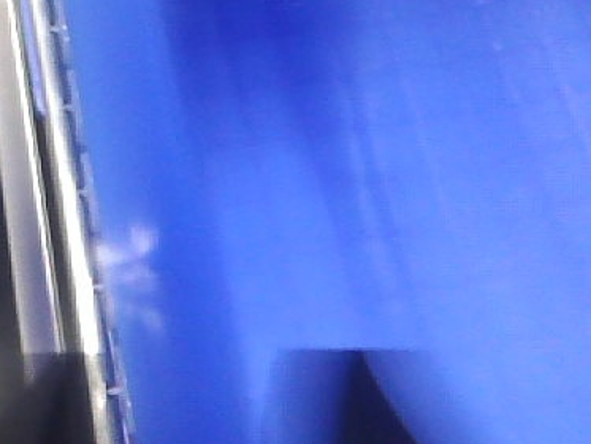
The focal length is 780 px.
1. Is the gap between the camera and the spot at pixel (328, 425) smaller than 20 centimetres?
yes
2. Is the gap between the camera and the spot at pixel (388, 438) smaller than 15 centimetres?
yes
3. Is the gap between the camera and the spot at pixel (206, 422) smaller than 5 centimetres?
no
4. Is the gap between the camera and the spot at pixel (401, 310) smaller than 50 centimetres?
yes
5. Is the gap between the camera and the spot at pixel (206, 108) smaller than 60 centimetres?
yes
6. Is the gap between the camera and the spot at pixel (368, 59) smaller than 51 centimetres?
yes
